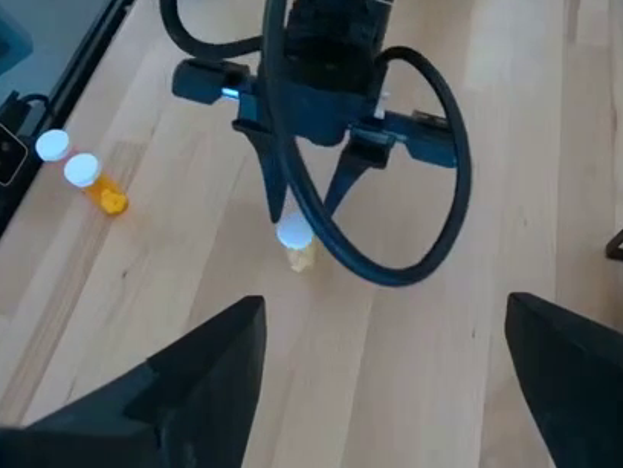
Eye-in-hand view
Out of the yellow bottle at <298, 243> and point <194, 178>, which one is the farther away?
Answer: point <194, 178>
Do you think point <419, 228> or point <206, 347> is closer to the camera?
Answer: The nearer one is point <206, 347>.
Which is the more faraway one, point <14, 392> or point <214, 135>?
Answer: Point <214, 135>, I'd say.
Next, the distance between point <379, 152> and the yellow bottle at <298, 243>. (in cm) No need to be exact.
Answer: Looks like 10 cm.
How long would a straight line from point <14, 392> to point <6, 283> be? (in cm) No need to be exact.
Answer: Around 9 cm.
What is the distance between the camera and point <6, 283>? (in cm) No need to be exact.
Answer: Somewhere near 42 cm.
